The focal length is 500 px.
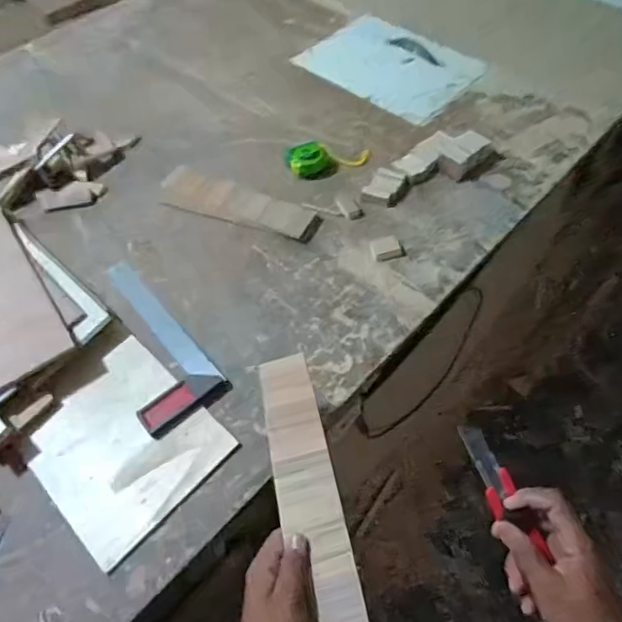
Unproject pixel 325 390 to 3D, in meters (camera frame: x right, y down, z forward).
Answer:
(0.021, 0.113, 0.712)

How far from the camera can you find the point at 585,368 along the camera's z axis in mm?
1641

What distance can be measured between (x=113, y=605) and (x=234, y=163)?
81.3cm

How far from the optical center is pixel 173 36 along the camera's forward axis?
1.191 m

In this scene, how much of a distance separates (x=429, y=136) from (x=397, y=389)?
2.637 ft

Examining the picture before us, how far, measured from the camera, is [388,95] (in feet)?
3.686

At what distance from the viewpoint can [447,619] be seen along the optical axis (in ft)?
4.239

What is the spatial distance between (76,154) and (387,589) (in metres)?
1.294

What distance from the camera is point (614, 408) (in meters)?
1.588

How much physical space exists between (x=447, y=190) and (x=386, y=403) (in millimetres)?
793

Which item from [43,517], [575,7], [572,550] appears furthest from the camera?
[575,7]

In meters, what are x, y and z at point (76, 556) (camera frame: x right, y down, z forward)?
(-0.284, 0.297, 0.608)

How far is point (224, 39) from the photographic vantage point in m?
1.184

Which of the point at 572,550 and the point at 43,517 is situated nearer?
the point at 572,550

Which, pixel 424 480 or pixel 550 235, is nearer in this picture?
pixel 424 480

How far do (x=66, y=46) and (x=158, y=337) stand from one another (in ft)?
2.973

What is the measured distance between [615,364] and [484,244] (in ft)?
3.573

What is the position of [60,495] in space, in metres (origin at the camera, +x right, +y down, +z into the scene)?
(-0.323, 0.238, 0.646)

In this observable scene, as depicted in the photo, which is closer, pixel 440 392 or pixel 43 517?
pixel 43 517

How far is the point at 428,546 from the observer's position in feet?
4.467

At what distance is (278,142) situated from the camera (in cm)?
107.3

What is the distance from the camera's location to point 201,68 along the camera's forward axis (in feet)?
3.672

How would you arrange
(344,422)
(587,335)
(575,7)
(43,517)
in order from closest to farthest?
(43,517) < (344,422) < (575,7) < (587,335)
